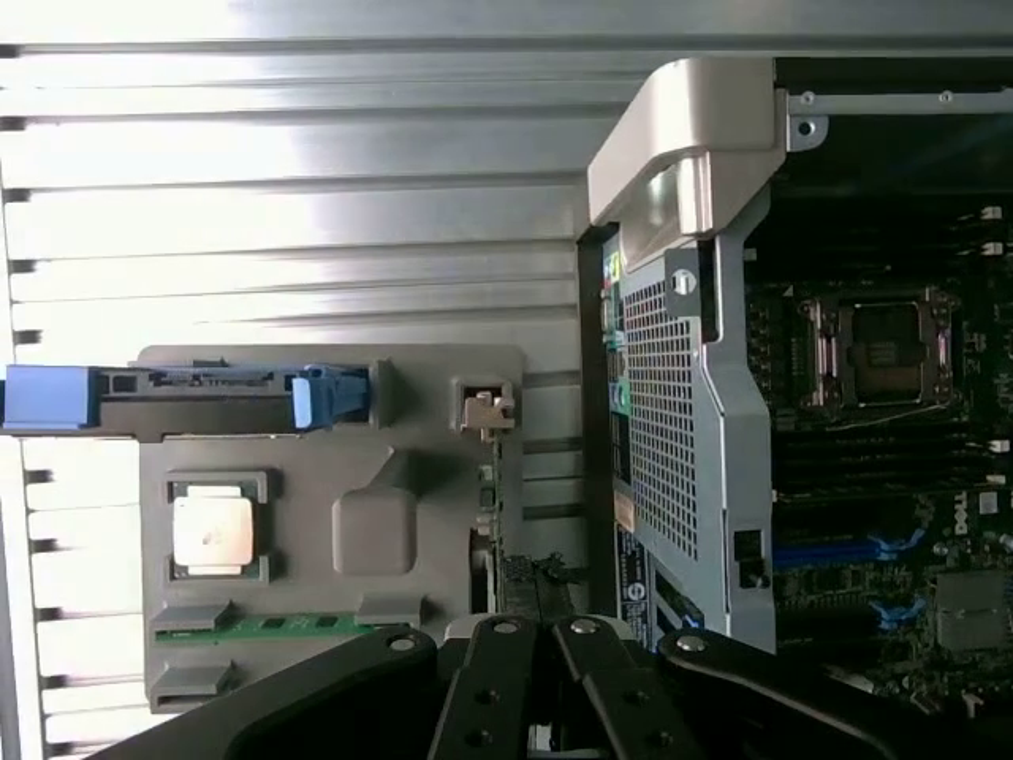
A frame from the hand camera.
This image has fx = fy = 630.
Any idea how wide the CPU socket located at column 877, row 341 is, in inches? Tell me briefly. My estimate is 3.4 inches.
